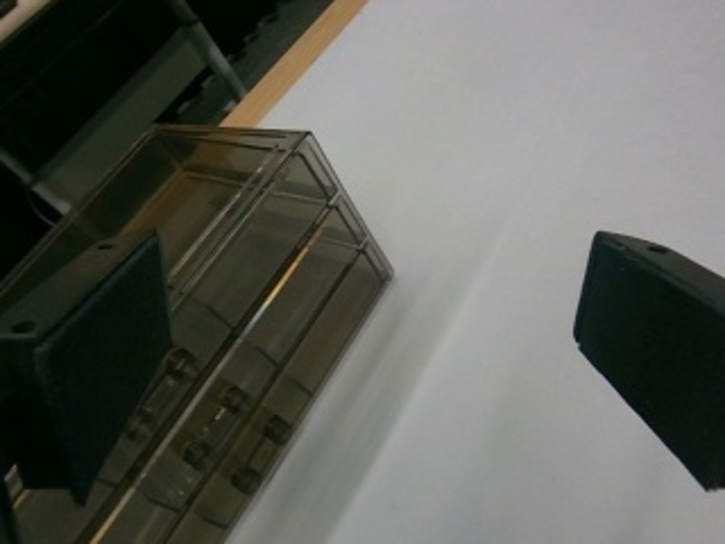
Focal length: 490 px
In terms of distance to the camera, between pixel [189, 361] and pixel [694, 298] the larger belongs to pixel [189, 361].
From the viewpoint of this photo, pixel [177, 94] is 1656 mm away.
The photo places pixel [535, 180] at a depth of 281 mm.
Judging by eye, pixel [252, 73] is 1990 mm from the camera.
